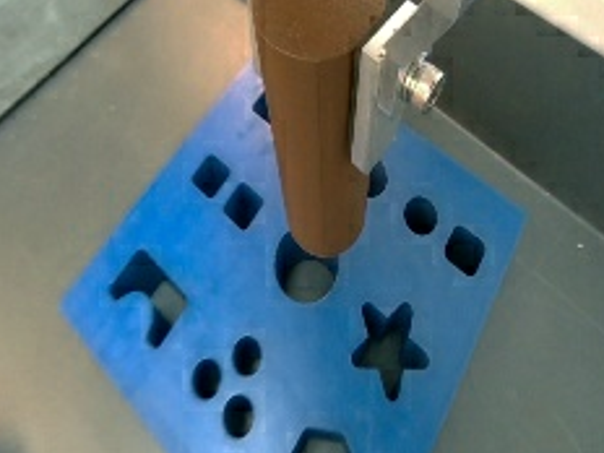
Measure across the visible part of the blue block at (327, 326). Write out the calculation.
Actual span: about 24.3 cm
Edge pixels: (110, 237), (459, 381)
Apparent span = sqrt((459 - 110)^2 + (381 - 237)^2) = 378 px
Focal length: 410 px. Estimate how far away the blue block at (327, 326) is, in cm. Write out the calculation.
Depth = focal length * actual span / apparent span = 410 * 24.3 / 378 = 26.4 cm
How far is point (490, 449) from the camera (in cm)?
27.0
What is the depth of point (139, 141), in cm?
38.4
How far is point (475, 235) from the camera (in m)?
0.276
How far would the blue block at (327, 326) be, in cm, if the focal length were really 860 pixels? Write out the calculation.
Depth = focal length * actual span / apparent span = 860 * 24.3 / 378 = 55.3 cm
